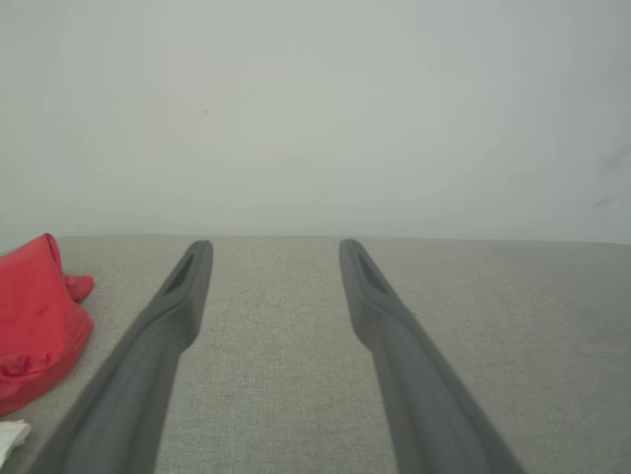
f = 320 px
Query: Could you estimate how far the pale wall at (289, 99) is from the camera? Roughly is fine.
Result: 0.56 m.
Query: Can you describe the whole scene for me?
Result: Two dark grey gripper fingers reach over a mostly empty grey surface with a woven look, with a plain pale wall behind it. A bunched red item sits at the left edge, and a bit of something white shows below it.
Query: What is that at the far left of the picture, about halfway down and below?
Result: A red, soft-looking fabric item
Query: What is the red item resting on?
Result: The red item is resting on a grey, fabric-like surface.
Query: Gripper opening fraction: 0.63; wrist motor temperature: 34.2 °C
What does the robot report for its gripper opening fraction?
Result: The gripper opening fraction is 0.63.
